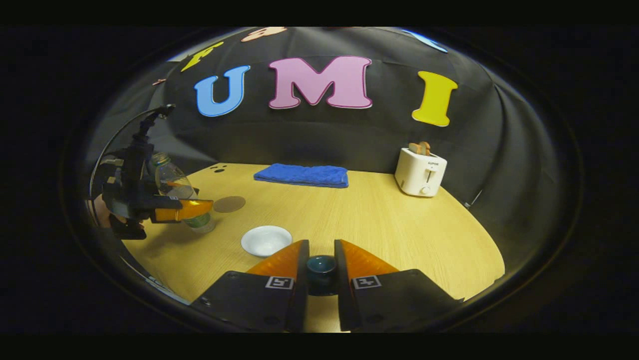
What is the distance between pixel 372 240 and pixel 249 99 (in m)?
0.685

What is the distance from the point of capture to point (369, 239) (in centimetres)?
26.9

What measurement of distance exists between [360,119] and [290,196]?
0.382 metres

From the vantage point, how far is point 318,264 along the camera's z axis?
10.4cm

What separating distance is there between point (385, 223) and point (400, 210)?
0.274 ft

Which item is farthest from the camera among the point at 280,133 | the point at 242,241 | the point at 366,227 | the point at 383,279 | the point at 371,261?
the point at 280,133

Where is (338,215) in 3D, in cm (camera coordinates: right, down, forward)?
(4.4, 6.1, 34.7)

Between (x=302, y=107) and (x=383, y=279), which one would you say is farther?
(x=302, y=107)

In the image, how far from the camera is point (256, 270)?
81 mm

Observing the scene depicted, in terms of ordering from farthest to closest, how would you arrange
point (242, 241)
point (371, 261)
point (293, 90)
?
point (293, 90), point (242, 241), point (371, 261)

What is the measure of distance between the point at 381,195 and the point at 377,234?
0.188 meters

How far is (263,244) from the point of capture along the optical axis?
0.762 feet

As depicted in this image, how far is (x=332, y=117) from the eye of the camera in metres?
0.475

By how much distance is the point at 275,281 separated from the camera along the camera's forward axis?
0.216 ft

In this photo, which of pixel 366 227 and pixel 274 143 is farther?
pixel 274 143

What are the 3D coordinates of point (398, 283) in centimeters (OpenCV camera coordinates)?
(4.3, 5.7, 5.7)

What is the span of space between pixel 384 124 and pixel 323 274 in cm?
54.5

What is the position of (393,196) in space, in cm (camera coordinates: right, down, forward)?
(22.8, 1.5, 42.7)

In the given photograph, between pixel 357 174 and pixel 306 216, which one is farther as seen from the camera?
pixel 357 174

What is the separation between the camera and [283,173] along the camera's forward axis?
54.7cm

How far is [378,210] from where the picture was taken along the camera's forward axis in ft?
1.192

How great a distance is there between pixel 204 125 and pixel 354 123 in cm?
79.0

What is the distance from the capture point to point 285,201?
0.404m
